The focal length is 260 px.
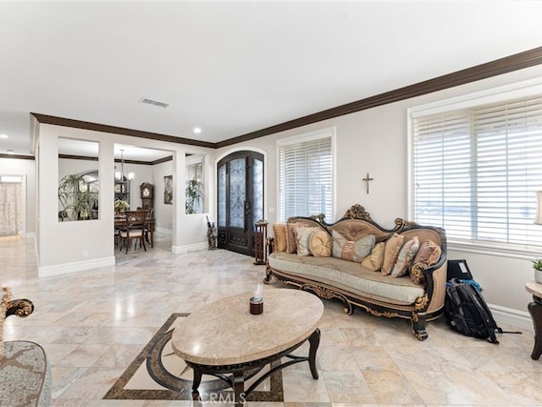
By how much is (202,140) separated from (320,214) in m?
3.83

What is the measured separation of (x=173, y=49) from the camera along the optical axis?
248 cm

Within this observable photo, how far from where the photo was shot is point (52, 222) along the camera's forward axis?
14.7 ft

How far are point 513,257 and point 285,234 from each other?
8.90 ft

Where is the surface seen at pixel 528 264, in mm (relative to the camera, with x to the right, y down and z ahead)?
(2634, 626, 2703)

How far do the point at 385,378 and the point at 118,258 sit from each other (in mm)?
5578

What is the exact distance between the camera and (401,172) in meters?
3.55

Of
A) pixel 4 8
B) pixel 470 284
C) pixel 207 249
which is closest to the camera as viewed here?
pixel 4 8

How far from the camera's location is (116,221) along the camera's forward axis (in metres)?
6.14

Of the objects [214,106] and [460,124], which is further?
[214,106]

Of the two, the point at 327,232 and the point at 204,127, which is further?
the point at 204,127

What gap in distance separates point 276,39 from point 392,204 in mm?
2558

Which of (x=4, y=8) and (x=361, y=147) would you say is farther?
(x=361, y=147)

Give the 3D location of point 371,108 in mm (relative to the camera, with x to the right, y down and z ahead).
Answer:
(1471, -1404, 3847)

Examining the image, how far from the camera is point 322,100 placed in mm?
3919

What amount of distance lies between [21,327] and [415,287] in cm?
401

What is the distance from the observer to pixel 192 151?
659 cm

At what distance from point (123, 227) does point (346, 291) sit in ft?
18.3

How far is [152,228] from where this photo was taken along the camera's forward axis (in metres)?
7.03

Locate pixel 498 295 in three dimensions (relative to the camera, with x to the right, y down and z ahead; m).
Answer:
(2.48, 1.00, 2.86)

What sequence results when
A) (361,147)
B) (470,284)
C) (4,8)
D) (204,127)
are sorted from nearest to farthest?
(4,8), (470,284), (361,147), (204,127)

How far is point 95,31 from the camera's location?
86.6 inches

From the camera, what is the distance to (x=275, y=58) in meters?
2.68
